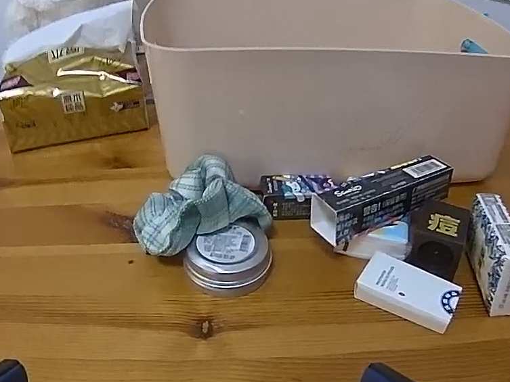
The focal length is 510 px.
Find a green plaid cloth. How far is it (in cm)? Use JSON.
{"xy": [200, 202], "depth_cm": 29.5}
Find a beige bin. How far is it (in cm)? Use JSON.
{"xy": [339, 83], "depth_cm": 30.1}
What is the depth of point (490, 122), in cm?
32.3
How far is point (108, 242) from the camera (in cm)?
34.7
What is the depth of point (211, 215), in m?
0.298
